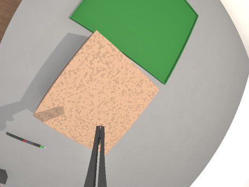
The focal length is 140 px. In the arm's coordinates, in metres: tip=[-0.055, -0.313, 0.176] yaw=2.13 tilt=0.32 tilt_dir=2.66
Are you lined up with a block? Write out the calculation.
Block: at (0, 176)
Spot straight below the gripper: (90, 104)
Gap right in the image ≈ -0.304 m
Gap up in the image ≈ -0.260 m
Image right, in the arm's axes = (cos(yaw), sin(yaw)) = (cos(2.13), sin(2.13)) = (-0.531, 0.848)
Image up, in the arm's axes = (-sin(yaw), cos(yaw)) = (-0.848, -0.531)
Move = gap right × image right + gap up × image up = -0.304 × (-0.531, 0.848) + (-0.260) × (-0.848, -0.531) = (0.382, -0.120) m
Target = tip + move = (-0.055, -0.313) + (0.382, -0.120) = (0.327, -0.433) m
Length of the move = √(0.382² + (-0.120)²) = 0.400 m
Lined up (within 0.02 m)? 0.400 ≥ 0.02, so no
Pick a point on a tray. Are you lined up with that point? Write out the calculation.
Tray: at (140, 21)
Spot straight below the gripper: (90, 104)
Gap right in the image ≈ 0.143 m
Gap up in the image ≈ 0.172 m
Image right, in the arm's axes = (cos(yaw), sin(yaw)) = (cos(2.13), sin(2.13)) = (-0.531, 0.848)
Image up, in the arm's axes = (-sin(yaw), cos(yaw)) = (-0.848, -0.531)
Move = gap right × image right + gap up × image up = 0.143 × (-0.531, 0.848) + 0.172 × (-0.848, -0.531) = (-0.222, 0.030) m
Target = tip + move = (-0.055, -0.313) + (-0.222, 0.030) = (-0.277, -0.283) m
Length of the move = √((-0.222)² + 0.030²) = 0.224 m
Lined up (within 0.02 m)? 0.224 ≥ 0.02, so no
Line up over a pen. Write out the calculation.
Pen: at (24, 140)
Spot straight below the gripper: (90, 104)
Gap right in the image ≈ -0.175 m
Gap up in the image ≈ -0.129 m
Image right, in the arm's axes = (cos(yaw), sin(yaw)) = (cos(2.13), sin(2.13)) = (-0.531, 0.848)
Image up, in the arm's axes = (-sin(yaw), cos(yaw)) = (-0.848, -0.531)
Move = gap right × image right + gap up × image up = -0.175 × (-0.531, 0.848) + (-0.129) × (-0.848, -0.531) = (0.202, -0.080) m
Target = tip + move = (-0.055, -0.313) + (0.202, -0.080) = (0.147, -0.393) m
Length of the move = √(0.202² + (-0.080)²) = 0.217 m
Lined up before the move (within 0.02 m)? 0.217 ≥ 0.02, so no
